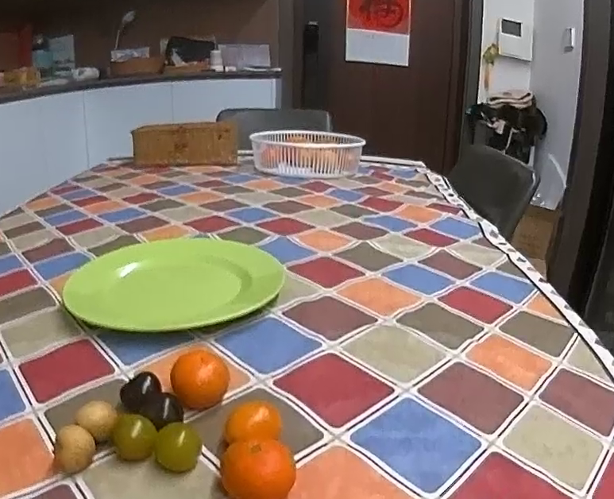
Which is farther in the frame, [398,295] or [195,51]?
[195,51]

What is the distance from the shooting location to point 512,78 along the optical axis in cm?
229.1

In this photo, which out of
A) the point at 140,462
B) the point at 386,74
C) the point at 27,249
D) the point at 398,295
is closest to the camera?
the point at 140,462

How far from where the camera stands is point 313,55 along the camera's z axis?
8.158 feet

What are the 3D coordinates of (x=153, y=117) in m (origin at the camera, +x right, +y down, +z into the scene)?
(-0.684, -0.636, 2.141)

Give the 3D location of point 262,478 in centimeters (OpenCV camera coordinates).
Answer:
(-2.2, 11.4, 22.6)

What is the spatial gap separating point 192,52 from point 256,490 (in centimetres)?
234.5

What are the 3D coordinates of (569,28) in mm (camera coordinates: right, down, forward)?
(1159, -1051, 1809)

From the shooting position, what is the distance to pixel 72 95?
1.96 m

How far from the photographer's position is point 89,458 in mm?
245

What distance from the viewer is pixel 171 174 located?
3.475 feet

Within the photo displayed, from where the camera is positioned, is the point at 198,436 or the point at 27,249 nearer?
the point at 198,436

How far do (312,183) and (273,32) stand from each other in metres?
1.60

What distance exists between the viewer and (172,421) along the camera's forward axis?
0.912 feet

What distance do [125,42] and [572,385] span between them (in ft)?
8.25

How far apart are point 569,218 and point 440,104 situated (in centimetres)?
98.5

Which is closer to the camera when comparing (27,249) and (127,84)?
(27,249)

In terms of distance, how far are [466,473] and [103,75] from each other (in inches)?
99.41

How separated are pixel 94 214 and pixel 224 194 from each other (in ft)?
0.77

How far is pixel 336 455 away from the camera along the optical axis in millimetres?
278

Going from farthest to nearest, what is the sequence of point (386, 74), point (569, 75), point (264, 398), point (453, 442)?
1. point (386, 74)
2. point (569, 75)
3. point (264, 398)
4. point (453, 442)

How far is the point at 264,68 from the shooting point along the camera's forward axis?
221.7cm

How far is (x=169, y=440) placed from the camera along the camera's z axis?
9.96 inches
